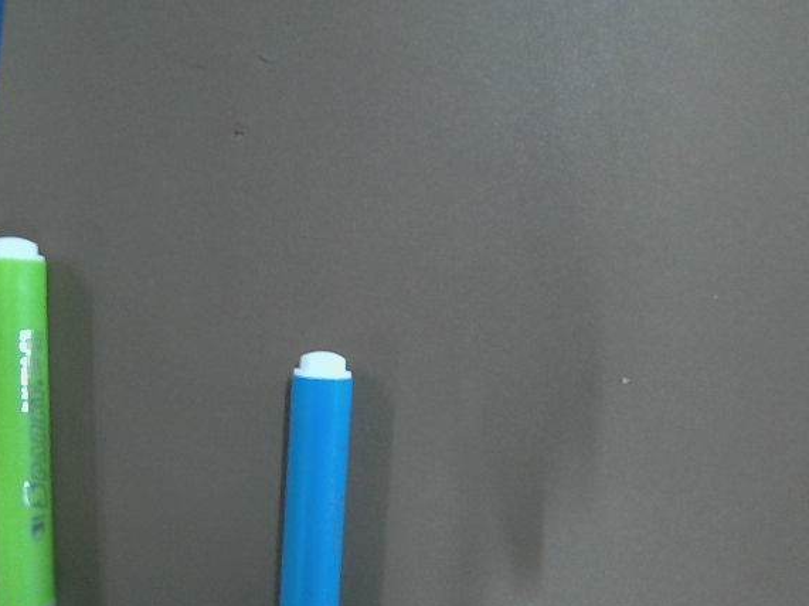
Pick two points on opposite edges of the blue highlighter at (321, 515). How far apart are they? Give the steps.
Physical span ≈ 1.5 cm
Endpoints: (285, 514), (343, 517)
Apparent span = √((343 − 285)² + (517 − 514)²) = 58 px
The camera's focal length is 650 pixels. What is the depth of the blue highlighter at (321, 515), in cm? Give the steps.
Distance from the camera = focal length × physical span / apparent span = 650 × 1.5 / 58 = 16.8 cm
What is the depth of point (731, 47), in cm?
17.8
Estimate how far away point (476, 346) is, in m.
0.179
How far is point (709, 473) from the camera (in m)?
0.178
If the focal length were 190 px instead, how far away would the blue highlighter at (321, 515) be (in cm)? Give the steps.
Distance from the camera = focal length × physical span / apparent span = 190 × 1.5 / 58 = 4.9 cm
